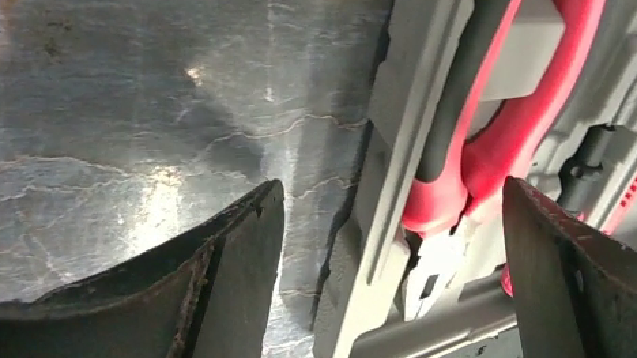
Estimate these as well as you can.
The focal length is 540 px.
On which side, left or right, of the fingers is the pliers?
right
